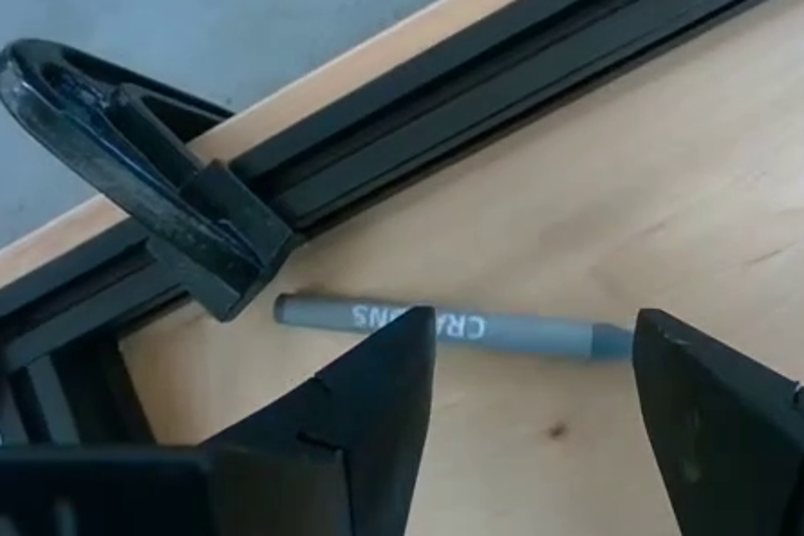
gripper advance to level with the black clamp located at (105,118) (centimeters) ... 2.5
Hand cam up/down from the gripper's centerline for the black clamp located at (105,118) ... up
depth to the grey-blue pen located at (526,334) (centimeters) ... 13.3
